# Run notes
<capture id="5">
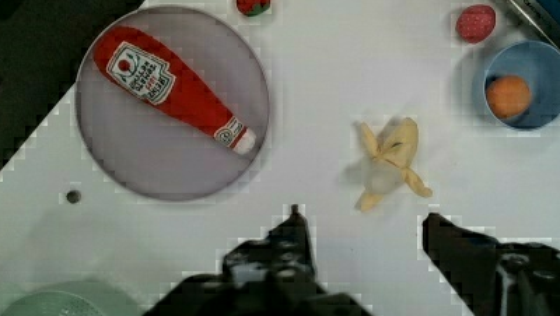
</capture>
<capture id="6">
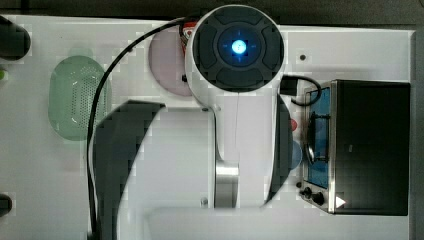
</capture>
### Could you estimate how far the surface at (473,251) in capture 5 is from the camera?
13.8 cm

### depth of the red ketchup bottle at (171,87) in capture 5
49.3 cm

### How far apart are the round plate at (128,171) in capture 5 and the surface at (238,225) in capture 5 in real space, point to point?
15.8 cm

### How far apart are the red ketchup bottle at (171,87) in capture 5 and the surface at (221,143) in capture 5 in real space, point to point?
9.4 cm

